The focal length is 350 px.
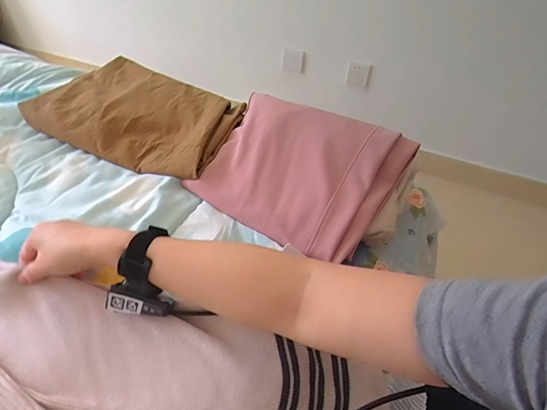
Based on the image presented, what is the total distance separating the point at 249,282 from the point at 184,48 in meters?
1.80

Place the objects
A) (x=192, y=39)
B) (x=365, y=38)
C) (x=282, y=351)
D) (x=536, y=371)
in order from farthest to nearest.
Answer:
1. (x=192, y=39)
2. (x=365, y=38)
3. (x=282, y=351)
4. (x=536, y=371)

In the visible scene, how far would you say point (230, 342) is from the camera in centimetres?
38.8

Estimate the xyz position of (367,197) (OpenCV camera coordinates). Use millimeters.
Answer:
(139, -12, 516)

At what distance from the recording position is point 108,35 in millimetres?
1901

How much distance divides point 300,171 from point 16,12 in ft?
7.05

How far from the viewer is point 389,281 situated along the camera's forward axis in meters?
0.30

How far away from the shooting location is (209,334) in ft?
1.29

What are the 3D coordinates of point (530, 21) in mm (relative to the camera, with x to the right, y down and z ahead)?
(267, -191, 363)

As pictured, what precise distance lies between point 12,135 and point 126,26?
4.776ft

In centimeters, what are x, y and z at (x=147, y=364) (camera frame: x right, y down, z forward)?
(-13.4, 17.1, 37.5)

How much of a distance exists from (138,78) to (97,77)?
3.39 inches

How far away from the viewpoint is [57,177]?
576mm

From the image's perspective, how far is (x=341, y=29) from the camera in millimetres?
1120

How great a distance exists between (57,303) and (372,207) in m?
0.43

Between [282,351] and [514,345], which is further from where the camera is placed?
[282,351]

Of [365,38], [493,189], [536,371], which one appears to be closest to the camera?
[536,371]

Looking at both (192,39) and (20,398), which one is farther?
(192,39)

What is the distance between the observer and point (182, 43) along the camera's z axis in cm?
179.7

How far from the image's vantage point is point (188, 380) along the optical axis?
1.187ft

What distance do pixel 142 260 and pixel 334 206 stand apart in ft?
0.87

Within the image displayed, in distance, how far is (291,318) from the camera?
32.7cm

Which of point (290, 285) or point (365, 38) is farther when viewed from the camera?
point (365, 38)
